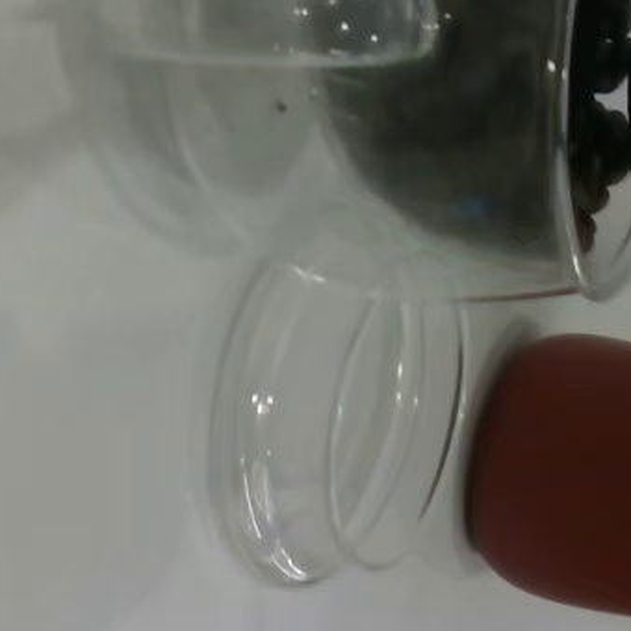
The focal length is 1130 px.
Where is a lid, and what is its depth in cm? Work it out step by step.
Location: (333, 399)
Endpoints: (287, 584), (354, 291)
Apparent size = √((354 − 287)² + (584 − 291)²) = 301 px
Physical size ≈ 7.4 cm
Depth = focal length × physical size / apparent size = 1130 × 7.4 / 301 = 27.8 cm
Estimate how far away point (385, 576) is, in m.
0.336
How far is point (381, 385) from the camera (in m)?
0.312
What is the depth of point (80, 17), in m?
0.185
